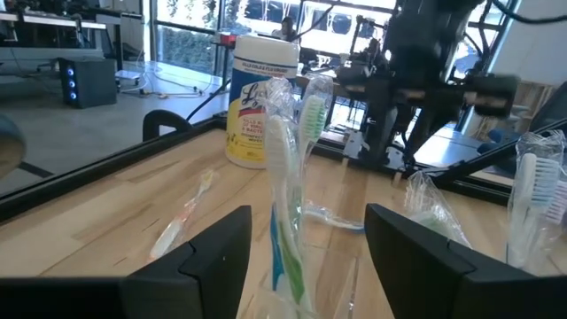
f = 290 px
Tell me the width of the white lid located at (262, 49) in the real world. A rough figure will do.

Probably around 4 cm.

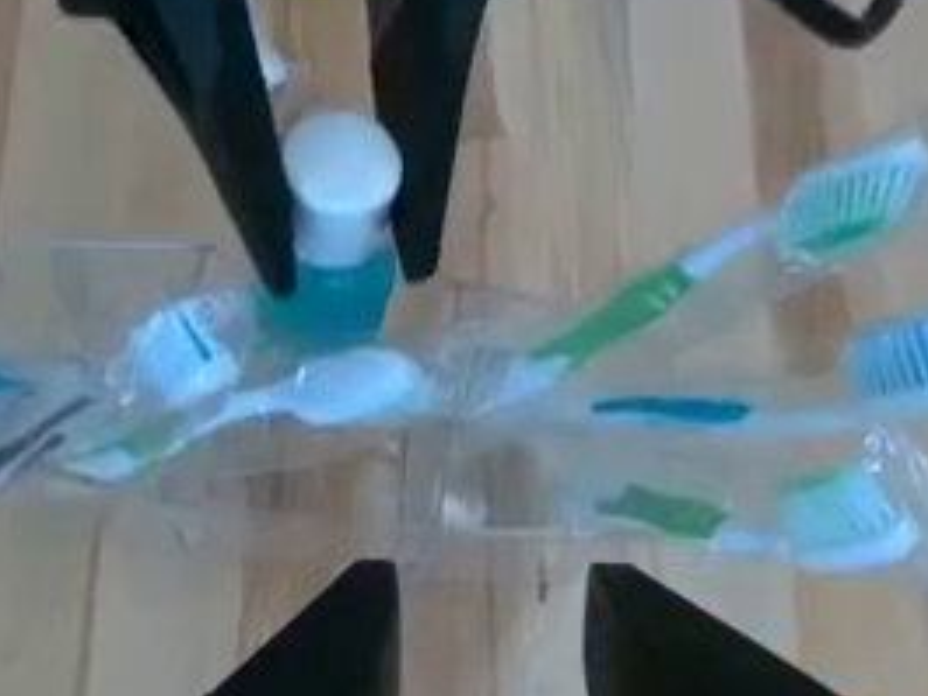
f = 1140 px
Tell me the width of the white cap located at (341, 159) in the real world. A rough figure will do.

Probably around 2 cm.

